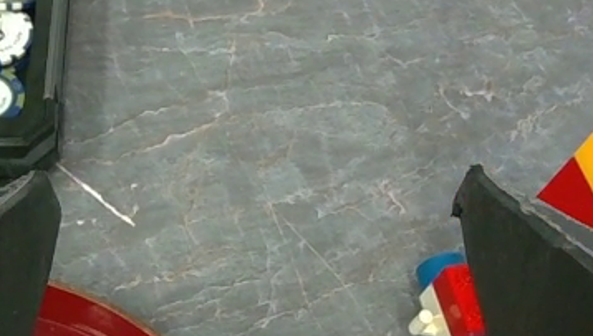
Operator: How far is the small loose brick at <451, 320> from the spot at <330, 230>? Use inches.
Robot: 3.2 inches
Operator: Give me the range from the camera to the spot at <123, 57>. Use inches.
Robot: 17.2 inches
Operator: From where the camera sits, does the spot at <560, 154> lie nearer than the small loose brick at <451, 320>? Answer yes or no.
Robot: No
Operator: The spot at <189, 288> and the spot at <444, 186>: which of them is farther from the lens?
Robot: The spot at <444, 186>
Operator: I'd like the distance from the camera to the spot at <330, 230>. Use inches.
Robot: 15.7 inches
Operator: How far apart, point to point, are the spot at <123, 57> and the spot at <444, 186>? Use inches.
Robot: 8.3 inches
